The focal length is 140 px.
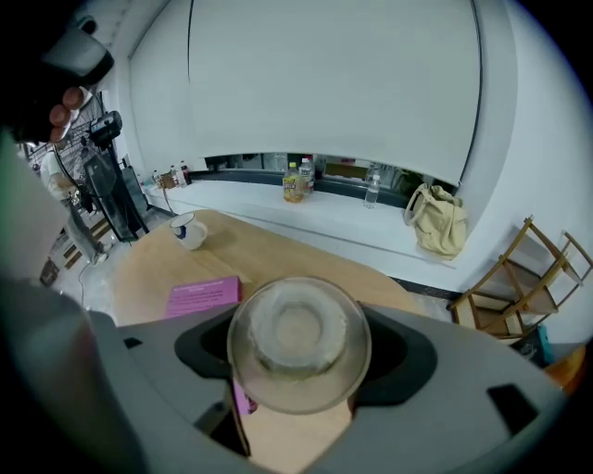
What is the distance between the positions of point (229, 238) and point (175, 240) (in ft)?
0.753

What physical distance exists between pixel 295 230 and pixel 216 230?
411 millimetres

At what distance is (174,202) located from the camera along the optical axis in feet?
3.705

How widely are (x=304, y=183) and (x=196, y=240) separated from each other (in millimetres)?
570

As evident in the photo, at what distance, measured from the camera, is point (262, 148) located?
28.64 inches

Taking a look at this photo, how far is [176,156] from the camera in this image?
1003 mm

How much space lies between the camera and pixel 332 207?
707 millimetres

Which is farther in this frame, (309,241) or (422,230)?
(309,241)

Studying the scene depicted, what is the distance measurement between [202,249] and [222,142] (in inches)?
31.84

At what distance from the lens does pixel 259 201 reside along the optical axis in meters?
0.778

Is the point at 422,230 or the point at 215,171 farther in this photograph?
the point at 215,171

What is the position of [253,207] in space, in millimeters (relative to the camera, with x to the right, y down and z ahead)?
(-253, -154, 762)

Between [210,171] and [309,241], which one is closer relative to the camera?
[309,241]

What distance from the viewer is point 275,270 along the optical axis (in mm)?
326

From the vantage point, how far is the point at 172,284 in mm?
283

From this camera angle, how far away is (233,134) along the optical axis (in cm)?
72.4

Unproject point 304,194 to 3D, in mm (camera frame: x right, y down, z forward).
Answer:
(35, -231, 788)

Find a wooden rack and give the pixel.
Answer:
(519, 288)
